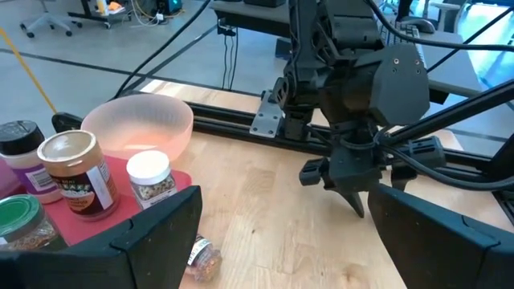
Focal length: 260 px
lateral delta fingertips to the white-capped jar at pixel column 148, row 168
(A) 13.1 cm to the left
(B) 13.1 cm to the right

(A) 13.1 cm to the left

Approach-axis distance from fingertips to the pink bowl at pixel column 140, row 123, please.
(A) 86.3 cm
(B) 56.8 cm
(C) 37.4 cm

(C) 37.4 cm

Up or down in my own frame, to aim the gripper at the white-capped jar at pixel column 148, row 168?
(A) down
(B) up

(A) down

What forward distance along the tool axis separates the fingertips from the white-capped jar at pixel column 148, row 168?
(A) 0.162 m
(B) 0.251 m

(A) 0.162 m

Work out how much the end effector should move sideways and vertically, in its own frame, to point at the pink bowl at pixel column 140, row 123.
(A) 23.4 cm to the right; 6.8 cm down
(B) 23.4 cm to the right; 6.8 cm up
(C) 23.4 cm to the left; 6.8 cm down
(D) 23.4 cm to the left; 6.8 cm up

(C) 23.4 cm to the left; 6.8 cm down

